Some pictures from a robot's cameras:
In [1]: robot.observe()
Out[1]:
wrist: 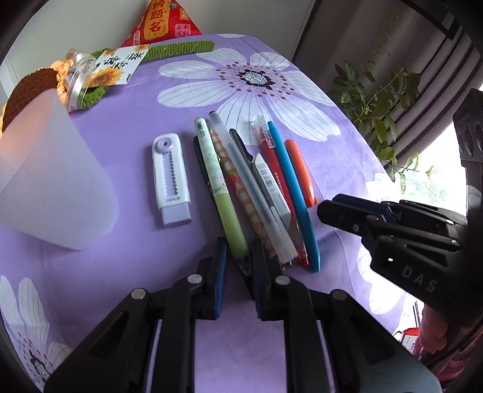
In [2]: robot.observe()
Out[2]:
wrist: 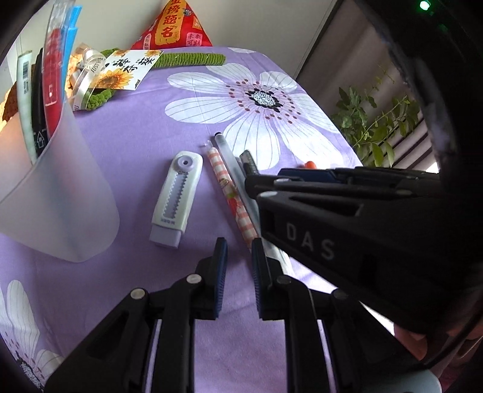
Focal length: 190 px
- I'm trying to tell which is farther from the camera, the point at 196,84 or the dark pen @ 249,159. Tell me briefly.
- That's the point at 196,84.
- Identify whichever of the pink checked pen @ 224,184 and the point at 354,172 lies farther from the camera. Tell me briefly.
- The pink checked pen @ 224,184 is deeper.
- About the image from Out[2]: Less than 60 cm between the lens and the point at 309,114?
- yes
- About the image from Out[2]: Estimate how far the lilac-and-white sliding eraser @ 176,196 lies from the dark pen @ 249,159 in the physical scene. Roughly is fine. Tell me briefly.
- Best guess: 7 cm.
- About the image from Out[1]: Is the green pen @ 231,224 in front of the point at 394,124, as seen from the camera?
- yes
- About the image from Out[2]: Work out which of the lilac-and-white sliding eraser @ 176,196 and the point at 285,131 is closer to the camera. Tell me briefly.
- The lilac-and-white sliding eraser @ 176,196 is in front.
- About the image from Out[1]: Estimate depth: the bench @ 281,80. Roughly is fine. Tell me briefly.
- I'd say 23 cm.
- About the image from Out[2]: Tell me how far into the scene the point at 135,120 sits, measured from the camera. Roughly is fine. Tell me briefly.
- Close to 16 cm.
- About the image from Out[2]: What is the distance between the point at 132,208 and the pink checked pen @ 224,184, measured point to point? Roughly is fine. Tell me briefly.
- Straight line: 8 cm.
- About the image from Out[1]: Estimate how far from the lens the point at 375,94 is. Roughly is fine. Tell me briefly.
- About 33 cm from the camera.
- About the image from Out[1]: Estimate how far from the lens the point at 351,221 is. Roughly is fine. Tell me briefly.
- 11 cm.
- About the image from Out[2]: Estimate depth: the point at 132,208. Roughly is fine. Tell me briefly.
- Its depth is about 13 cm.
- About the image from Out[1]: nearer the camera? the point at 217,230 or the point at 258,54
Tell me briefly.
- The point at 217,230 is nearer.
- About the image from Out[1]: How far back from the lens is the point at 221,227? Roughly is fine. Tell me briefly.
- The camera is 13 cm from the point at 221,227.
